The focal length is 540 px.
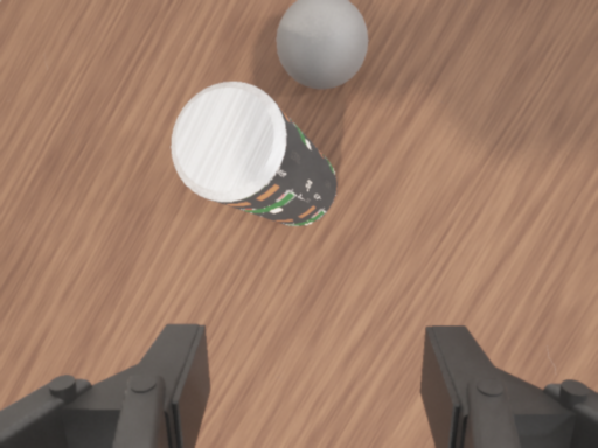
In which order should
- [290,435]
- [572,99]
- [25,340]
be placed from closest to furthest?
[572,99] < [290,435] < [25,340]

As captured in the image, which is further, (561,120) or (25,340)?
(25,340)

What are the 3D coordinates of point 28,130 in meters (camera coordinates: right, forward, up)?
(-0.209, 0.416, 0.073)

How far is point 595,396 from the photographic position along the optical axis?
9.6 centimetres

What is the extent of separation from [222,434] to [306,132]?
0.21m

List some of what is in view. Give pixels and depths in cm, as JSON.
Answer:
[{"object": "ball", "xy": [321, 42], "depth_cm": 30.8}, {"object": "can", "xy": [251, 156], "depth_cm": 22.6}]

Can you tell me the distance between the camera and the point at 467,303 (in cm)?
32.8

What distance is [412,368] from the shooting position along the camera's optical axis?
332 millimetres

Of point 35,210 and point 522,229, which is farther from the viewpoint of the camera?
point 35,210

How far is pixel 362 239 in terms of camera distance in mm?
347

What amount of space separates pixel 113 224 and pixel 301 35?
0.629 feet

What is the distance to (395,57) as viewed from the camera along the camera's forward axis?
0.35m

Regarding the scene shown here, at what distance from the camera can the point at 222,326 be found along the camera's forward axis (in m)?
0.36

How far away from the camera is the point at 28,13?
1.397 feet

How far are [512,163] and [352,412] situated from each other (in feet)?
0.60

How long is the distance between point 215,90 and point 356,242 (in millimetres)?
152

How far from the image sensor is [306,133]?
1.187ft

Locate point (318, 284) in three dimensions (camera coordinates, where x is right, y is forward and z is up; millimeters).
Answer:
(13, 351, -39)
